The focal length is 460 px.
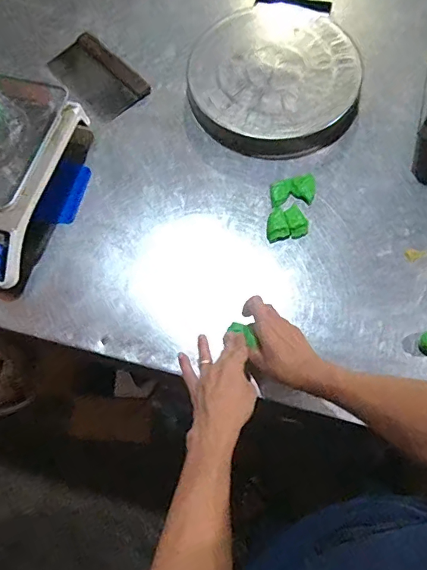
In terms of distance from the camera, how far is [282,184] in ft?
2.51

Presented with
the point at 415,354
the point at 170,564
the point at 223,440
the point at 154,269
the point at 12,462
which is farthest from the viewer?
the point at 12,462

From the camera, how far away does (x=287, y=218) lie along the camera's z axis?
0.74 meters

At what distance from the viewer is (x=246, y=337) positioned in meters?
0.64

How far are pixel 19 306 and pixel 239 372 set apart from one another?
1.259 feet

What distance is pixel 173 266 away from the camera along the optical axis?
74.1 cm

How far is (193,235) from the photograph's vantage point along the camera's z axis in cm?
75.5

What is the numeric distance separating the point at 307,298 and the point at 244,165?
10.08 inches

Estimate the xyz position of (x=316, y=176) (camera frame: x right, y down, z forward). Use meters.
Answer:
(0.174, -0.184, 0.775)

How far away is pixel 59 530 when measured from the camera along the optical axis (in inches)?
54.59

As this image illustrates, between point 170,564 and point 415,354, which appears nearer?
point 170,564

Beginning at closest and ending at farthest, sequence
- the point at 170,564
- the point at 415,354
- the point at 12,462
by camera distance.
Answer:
the point at 170,564 < the point at 415,354 < the point at 12,462

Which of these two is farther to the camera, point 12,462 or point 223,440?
point 12,462

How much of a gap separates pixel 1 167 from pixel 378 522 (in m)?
0.67

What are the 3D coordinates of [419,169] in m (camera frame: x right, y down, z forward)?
(0.338, -0.189, 0.750)

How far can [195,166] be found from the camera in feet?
2.61

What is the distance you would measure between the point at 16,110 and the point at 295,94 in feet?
1.52

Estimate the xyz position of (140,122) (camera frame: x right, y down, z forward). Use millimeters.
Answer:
(-134, -297, 836)

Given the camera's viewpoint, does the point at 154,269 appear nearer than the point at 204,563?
No

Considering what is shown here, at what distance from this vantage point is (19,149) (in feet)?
2.29

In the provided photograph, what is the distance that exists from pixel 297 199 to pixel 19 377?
3.447 ft

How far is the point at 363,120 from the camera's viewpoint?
813mm

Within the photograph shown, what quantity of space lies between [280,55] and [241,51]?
7.3 centimetres
